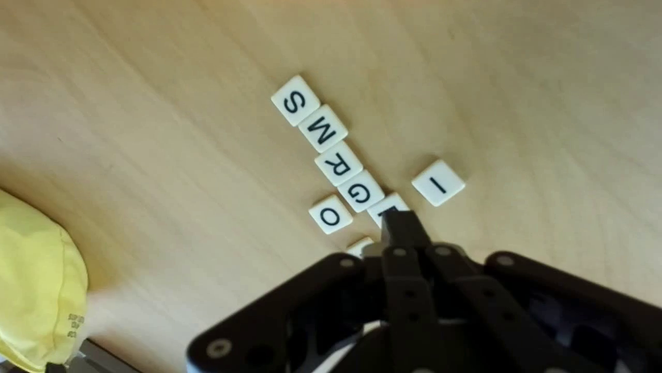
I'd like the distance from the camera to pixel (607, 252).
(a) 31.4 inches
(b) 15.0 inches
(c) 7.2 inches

(c)

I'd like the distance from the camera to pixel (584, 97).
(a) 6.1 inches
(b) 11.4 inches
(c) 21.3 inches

(a)

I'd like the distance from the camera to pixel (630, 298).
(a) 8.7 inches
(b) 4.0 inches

(b)

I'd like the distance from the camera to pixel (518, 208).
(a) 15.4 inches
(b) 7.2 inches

(b)

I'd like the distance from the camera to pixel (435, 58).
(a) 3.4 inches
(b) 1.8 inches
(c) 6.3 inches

(c)

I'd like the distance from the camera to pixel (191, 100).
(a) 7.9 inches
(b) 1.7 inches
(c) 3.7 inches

(a)

